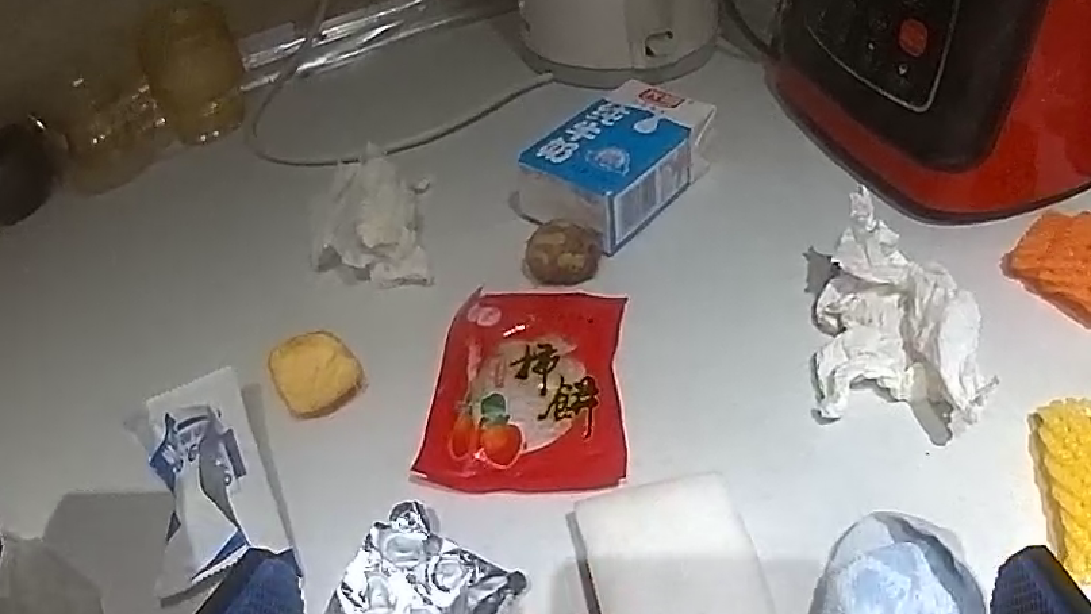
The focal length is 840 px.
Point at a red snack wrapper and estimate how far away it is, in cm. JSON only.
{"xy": [522, 415], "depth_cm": 36.1}
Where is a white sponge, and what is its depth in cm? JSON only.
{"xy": [680, 587], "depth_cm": 28.7}
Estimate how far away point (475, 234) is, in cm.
45.9
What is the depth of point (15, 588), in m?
0.296
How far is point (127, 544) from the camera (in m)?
0.320
